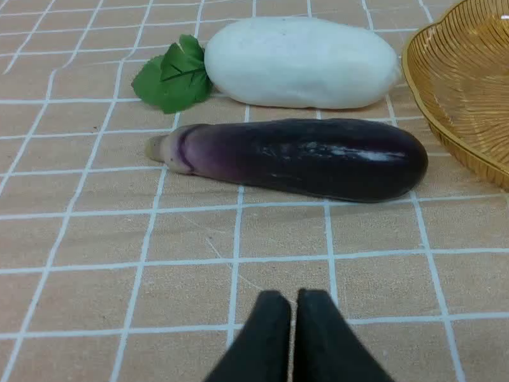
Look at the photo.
The estimate for the length of the eggplant at (337, 158) is 149 millimeters.
The breadth of the eggplant at (337, 158) is about 40 millimeters.
